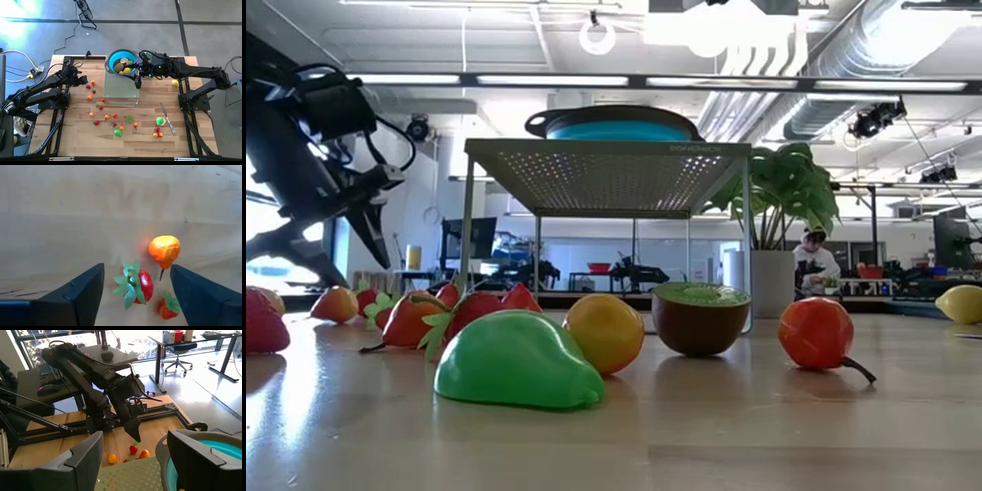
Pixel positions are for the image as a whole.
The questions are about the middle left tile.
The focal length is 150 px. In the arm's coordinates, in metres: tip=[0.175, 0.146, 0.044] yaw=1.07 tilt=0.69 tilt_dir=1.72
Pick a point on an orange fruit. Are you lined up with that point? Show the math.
Orange fruit: at (164, 251)
Where the gripper would land if lowered vertically: (111, 267)
Gap right in the picture ~ 0.043 m
Gap up in the picture ~ 0.015 m
Picture right, in the arm's axes = (cos(yaw), sin(yaw)) = (cos(1.07), sin(1.07)) = (0.480, 0.877)
Picture up, in the arm's axes = (-sin(yaw), cos(yaw)) = (-0.877, 0.480)
Move = gap right * picture right + gap up * picture up = 0.043 * (0.480, 0.877) + 0.015 * (-0.877, 0.480) = (0.007, 0.045) m
Goal = tip + move = (0.175, 0.146) + (0.007, 0.045) = (0.182, 0.191) m
Length of the move = sqrt(0.007**2 + 0.045**2) = 0.046 m
Lined up (within 0.02 m)? 0.046 >= 0.02, so no
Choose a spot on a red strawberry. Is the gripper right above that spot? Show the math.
Red strawberry: at (140, 286)
Where the gripper would land if lowered vertically: (111, 267)
Gap right in the picture ~ 0.018 m
Gap up in the picture ~ -0.018 m
Picture right, in the arm's axes = (cos(yaw), sin(yaw)) = (cos(1.07), sin(1.07)) = (0.480, 0.877)
Picture up, in the arm's axes = (-sin(yaw), cos(yaw)) = (-0.877, 0.480)
Move = gap right * picture right + gap up * picture up = 0.018 * (0.480, 0.877) + (-0.018) * (-0.877, 0.480) = (0.024, 0.007) m
Goal = tip + move = (0.175, 0.146) + (0.024, 0.007) = (0.199, 0.153) m
Length of the move = sqrt(0.024**2 + 0.007**2) = 0.025 m
Lined up (within 0.02 m)? 0.025 >= 0.02, so no
